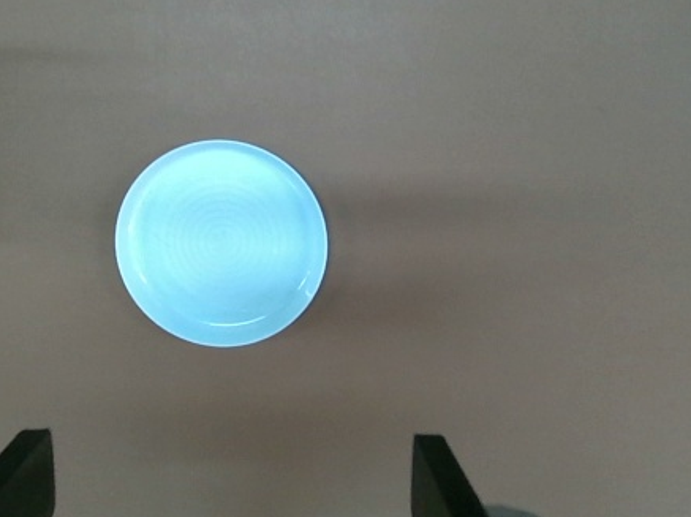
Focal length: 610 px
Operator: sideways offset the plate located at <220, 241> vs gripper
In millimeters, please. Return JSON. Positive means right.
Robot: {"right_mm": -38}
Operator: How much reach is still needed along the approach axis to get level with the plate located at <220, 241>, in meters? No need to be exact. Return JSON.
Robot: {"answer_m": 0.39}
